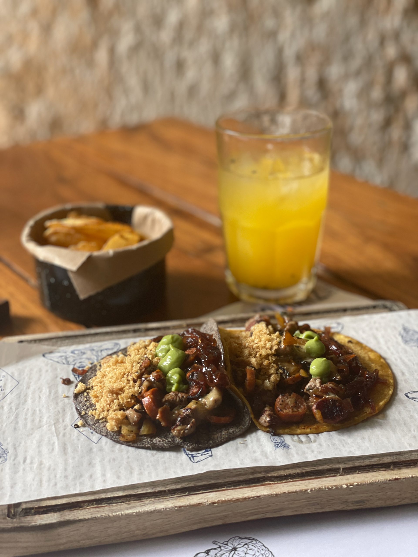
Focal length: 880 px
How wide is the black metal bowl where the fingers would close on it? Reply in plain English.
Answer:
Maybe 9.1 centimetres.
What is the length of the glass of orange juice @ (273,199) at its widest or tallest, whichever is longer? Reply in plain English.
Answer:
I make the glass of orange juice @ (273,199) about 14.7 centimetres.
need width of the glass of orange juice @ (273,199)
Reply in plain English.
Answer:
Just about 8.1 centimetres.
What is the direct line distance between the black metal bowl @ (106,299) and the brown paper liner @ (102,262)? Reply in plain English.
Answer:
That's roughly 3.3 centimetres.
